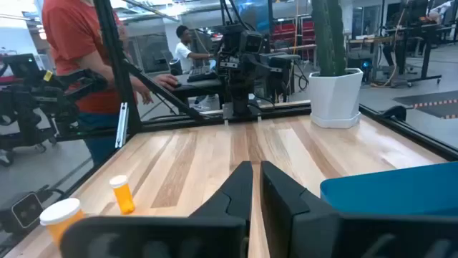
Quick one, camera's view: which side of the white cap located at (64,208) is farther from the gripper, right or left?
[a] left
[b] right
[a]

Is the white cap located at (64,208) closer to the image's right edge than to its left edge?
[a] no
[b] yes
[a]

